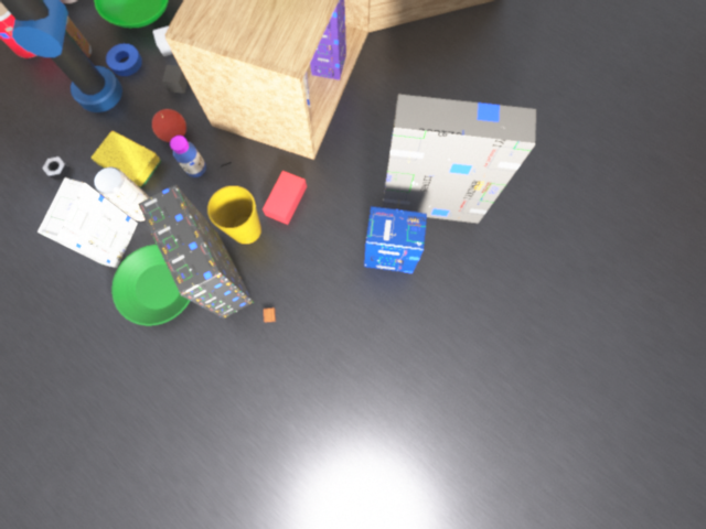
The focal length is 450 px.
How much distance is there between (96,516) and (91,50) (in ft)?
3.131

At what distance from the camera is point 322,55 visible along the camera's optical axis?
0.925 meters

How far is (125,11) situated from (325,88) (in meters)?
0.516

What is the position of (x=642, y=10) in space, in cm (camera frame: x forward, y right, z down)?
(104.6, 66.8, -58.7)

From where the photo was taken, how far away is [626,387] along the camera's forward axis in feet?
2.693

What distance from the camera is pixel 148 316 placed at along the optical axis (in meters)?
0.847

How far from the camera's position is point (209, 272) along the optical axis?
657 mm

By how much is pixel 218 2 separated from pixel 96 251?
478 mm

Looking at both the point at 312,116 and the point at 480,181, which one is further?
the point at 312,116

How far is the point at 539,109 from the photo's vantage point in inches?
38.48

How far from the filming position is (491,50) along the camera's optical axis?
102.0cm

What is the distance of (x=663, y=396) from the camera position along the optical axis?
2.678 feet

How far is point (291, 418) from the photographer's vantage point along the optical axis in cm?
81.0

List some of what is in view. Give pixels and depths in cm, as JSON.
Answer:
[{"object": "sponge", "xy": [127, 158], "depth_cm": 91.5}, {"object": "can", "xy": [120, 191], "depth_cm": 79.6}, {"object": "block", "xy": [285, 197], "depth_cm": 89.1}]

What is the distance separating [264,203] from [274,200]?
0.042 m

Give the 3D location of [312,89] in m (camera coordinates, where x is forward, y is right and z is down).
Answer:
(0.982, -0.087, -0.379)

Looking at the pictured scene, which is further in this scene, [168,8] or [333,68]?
[168,8]

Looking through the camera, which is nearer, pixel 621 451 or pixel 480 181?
pixel 480 181
